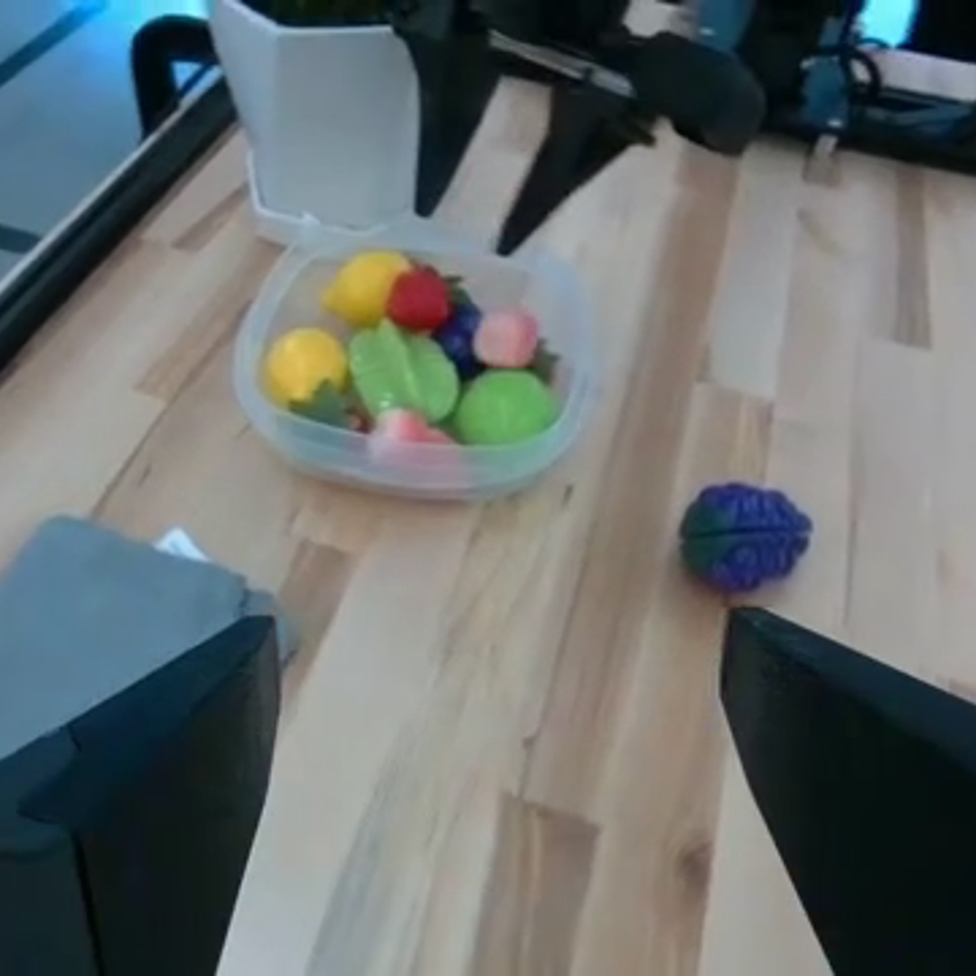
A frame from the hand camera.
**If this photo were flipped left-to-right, on which side would the grey cloth seen at (101,605) appear, right or left?**
Right

**Should a rope on the grey cloth seen at (101,605) be pulled leftwards to centre it in the frame?**
No

